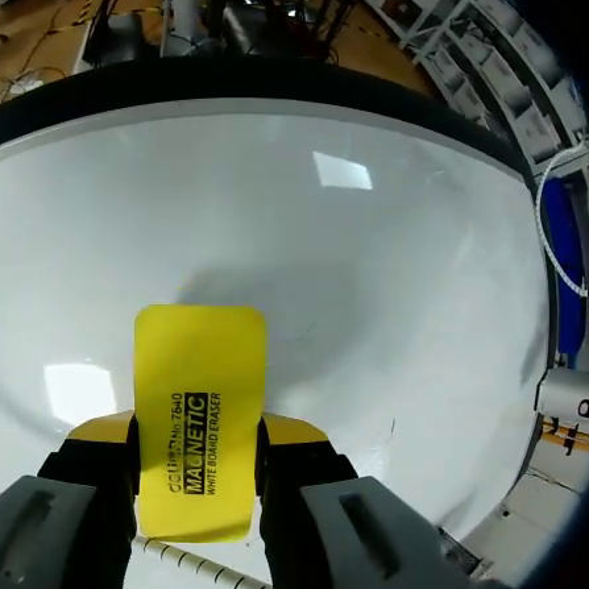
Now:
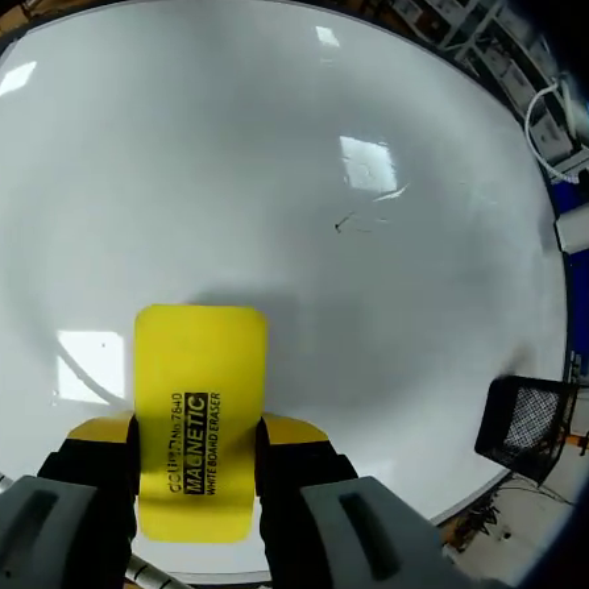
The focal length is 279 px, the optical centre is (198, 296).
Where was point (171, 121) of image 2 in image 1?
hidden
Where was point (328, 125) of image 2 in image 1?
hidden
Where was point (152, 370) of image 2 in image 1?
moved
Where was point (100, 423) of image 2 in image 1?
on the gripper
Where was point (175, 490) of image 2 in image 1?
moved
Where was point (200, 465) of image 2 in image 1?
moved
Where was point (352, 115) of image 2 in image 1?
hidden
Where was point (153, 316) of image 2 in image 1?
moved
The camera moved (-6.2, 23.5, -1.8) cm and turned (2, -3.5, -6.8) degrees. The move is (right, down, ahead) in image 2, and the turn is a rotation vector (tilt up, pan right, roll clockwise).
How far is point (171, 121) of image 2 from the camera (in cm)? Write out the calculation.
Same point in image 1: hidden, so can't triangulate
Depth by eye ≈ 15.9 cm
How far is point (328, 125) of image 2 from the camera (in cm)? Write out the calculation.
Same point in image 1: hidden, so can't triangulate
Depth by eye ≈ 15.6 cm
